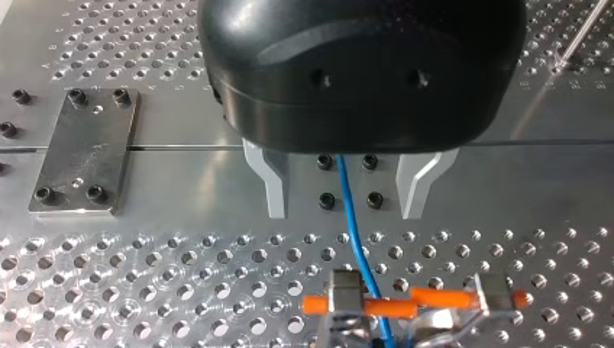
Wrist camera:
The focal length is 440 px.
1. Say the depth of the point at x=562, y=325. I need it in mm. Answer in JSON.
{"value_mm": 241}
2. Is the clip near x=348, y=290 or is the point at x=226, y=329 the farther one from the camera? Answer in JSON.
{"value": "point at x=226, y=329"}
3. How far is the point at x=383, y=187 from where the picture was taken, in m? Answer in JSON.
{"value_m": 0.28}
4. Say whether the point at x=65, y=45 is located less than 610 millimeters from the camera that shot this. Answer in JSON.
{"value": true}
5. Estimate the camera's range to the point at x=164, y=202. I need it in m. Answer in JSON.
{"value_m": 0.27}
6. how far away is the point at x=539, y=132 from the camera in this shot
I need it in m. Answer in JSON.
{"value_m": 0.31}
